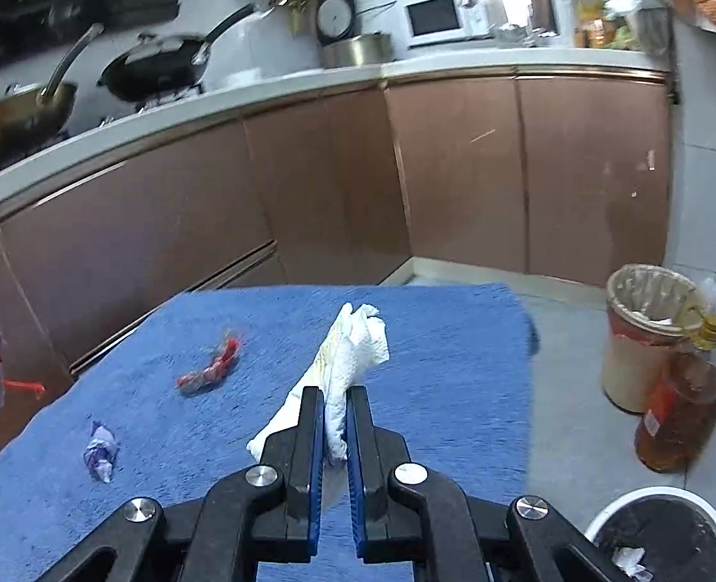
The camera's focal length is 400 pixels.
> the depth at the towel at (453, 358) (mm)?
approx. 406 mm
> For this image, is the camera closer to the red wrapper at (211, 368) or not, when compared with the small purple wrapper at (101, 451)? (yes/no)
no
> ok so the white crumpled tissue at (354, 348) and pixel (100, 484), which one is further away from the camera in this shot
pixel (100, 484)
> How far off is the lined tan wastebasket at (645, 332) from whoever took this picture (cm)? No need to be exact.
approx. 65 cm
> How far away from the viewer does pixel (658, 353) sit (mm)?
approx. 632 mm
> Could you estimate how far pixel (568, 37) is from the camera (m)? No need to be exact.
approx. 1.13 m
